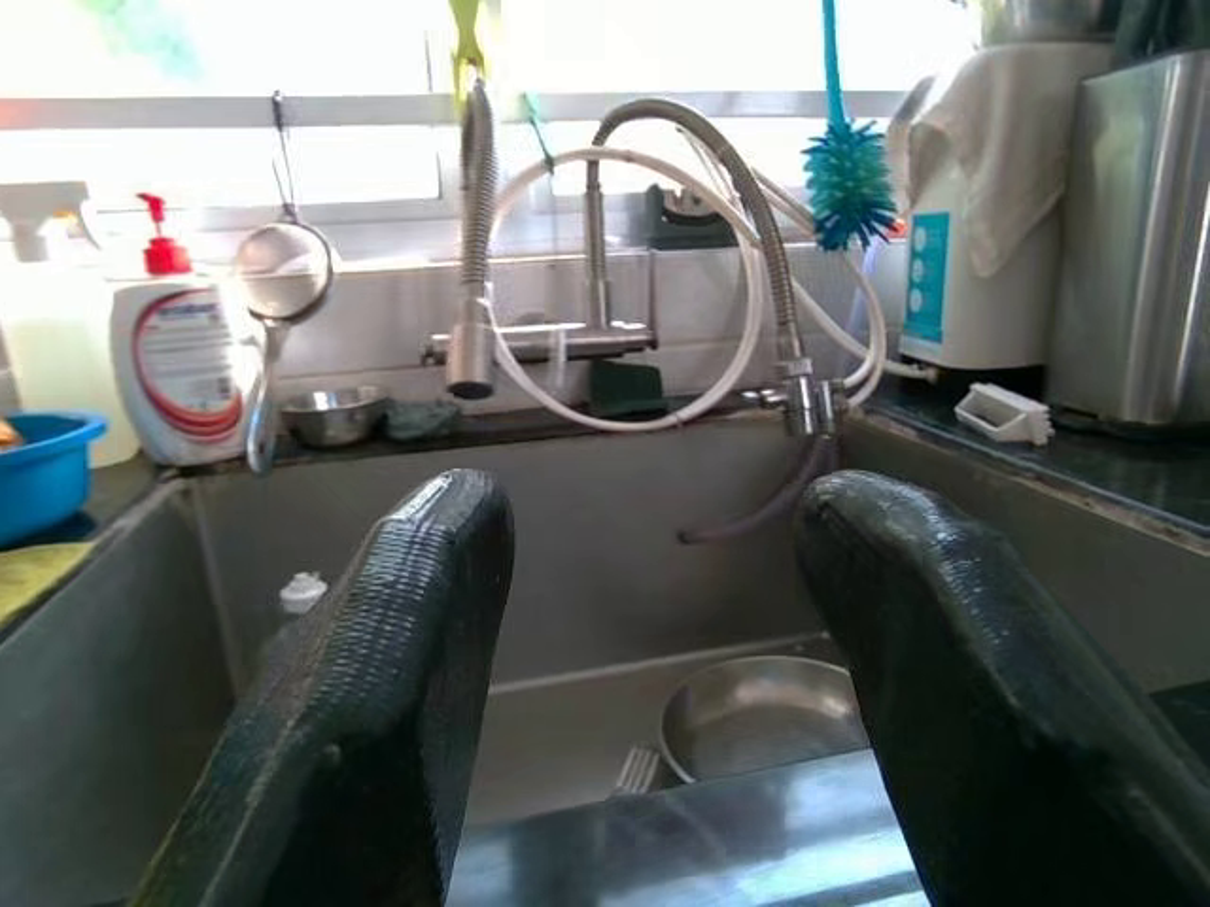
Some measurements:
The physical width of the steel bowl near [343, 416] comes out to 2.7 inches.
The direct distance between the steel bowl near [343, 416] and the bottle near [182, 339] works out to 4.6 inches.
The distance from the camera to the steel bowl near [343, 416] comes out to 22.1 inches.
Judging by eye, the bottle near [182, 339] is 20.4 inches from the camera.
